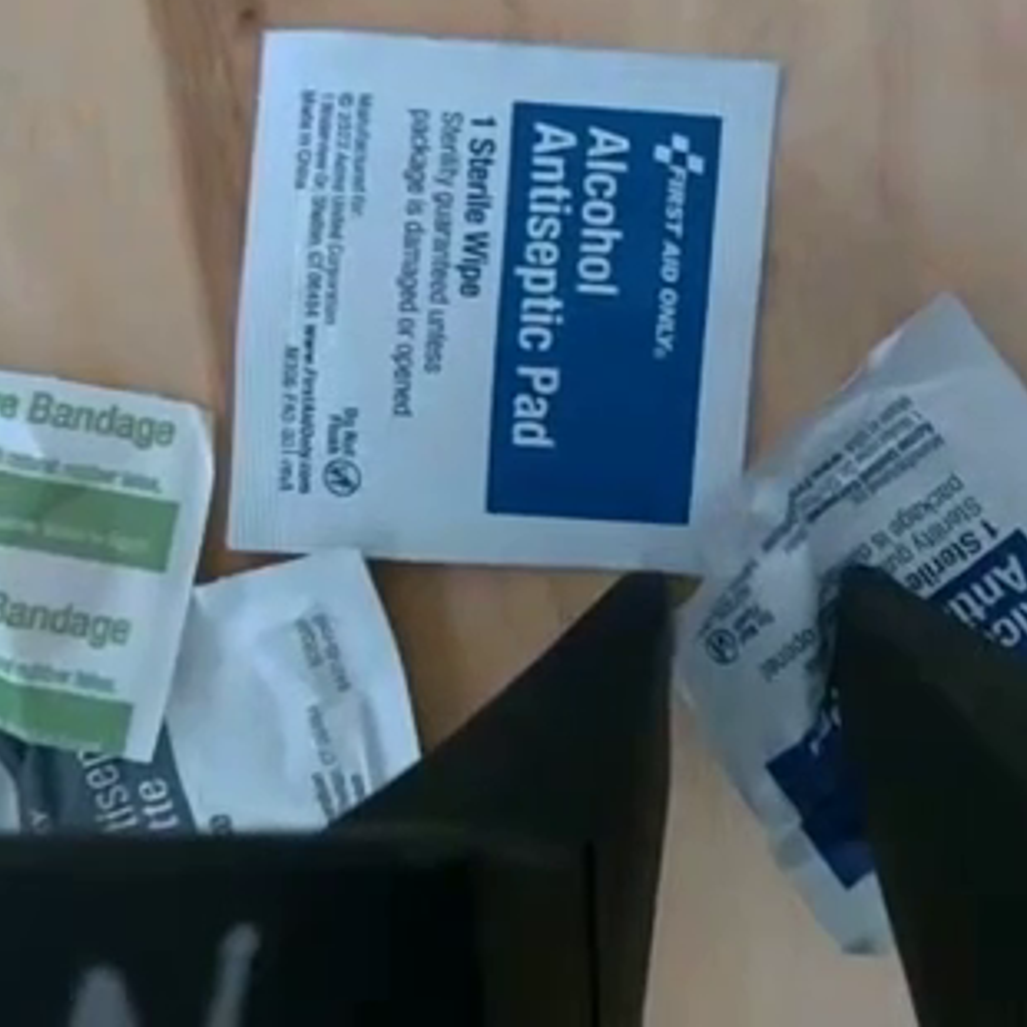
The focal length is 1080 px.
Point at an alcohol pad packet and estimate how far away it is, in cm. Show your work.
Location: (498, 319)
Edge pixels: (482, 562), (519, 47)
Size in pixels = sqrt((519 - 482)**2 + (562 - 47)**2) = 516 px
True size ~ 5.0 cm
Depth = focal length * true size / size in pixels = 1080 * 5.0 / 516 = 10.5 cm
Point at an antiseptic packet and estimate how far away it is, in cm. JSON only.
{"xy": [293, 733], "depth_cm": 11.0}
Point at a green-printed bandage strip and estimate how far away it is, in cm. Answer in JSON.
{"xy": [18, 511], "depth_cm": 10.7}
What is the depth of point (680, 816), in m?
0.112
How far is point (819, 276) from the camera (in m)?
0.103
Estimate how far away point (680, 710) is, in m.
0.110
